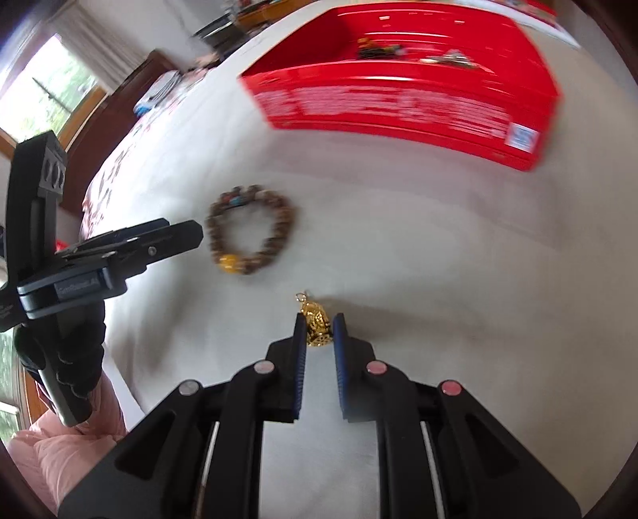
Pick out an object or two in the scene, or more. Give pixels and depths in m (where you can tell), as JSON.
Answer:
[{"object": "white counter", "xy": [438, 260], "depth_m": 0.126}, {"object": "small gold pendant", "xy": [316, 325], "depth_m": 0.128}, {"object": "pink sleeve", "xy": [60, 446]}]

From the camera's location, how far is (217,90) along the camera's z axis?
0.34 m

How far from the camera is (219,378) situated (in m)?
0.14

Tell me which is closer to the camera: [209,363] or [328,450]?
[328,450]

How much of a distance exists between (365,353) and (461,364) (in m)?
0.06

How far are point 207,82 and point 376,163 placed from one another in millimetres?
498

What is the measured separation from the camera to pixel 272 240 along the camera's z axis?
0.527 feet

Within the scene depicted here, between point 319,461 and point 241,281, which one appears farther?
point 241,281

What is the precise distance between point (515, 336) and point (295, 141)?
220 mm

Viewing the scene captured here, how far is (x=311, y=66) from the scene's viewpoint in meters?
0.13

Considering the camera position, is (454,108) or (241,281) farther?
(241,281)

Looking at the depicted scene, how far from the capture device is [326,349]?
0.13 meters

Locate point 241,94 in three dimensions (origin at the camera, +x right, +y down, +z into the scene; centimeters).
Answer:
(-11.6, -24.6, 28.4)

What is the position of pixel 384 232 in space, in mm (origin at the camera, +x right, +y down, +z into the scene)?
(39, -18, 143)

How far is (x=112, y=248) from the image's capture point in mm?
90

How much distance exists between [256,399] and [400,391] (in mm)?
44

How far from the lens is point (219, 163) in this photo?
0.23 metres

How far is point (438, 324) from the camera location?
0.12 meters
